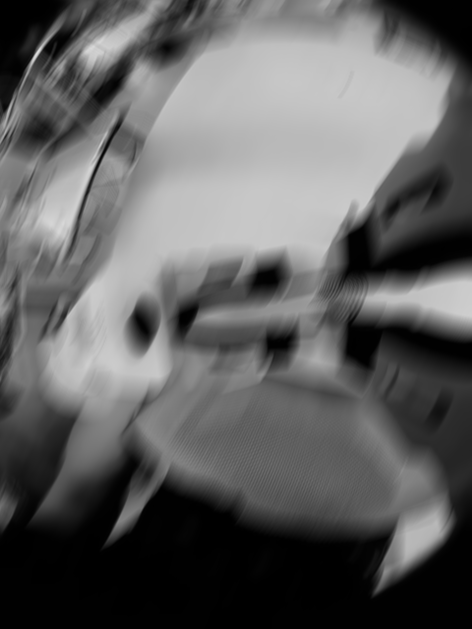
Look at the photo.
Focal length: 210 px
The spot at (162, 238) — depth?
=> Roughly 13.9 inches.
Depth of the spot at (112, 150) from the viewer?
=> Its depth is about 64.6 inches.
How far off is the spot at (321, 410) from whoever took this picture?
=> It's roughly 10.4 inches from the lens.
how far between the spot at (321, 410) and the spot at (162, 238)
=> Around 15.5 inches.
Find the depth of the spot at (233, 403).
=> It's 10.3 inches away.
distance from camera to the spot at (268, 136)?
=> 10.7 inches from the camera.
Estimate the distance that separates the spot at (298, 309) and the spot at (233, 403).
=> They're about 6.1 inches apart.
